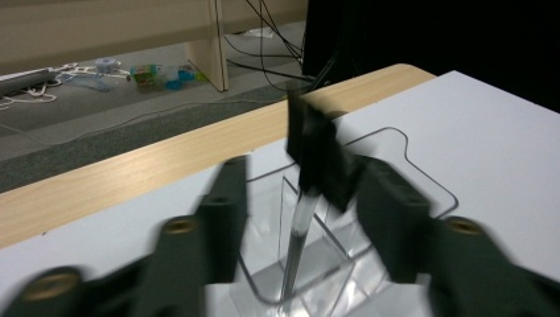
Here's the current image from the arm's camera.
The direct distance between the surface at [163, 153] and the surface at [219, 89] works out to 147.6 cm.
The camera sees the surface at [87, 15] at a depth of 118.2 cm.
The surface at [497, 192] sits 28.5 cm from the camera.
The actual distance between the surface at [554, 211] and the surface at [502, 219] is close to 5.5 cm.
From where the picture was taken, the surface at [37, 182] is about 30.7 cm away.
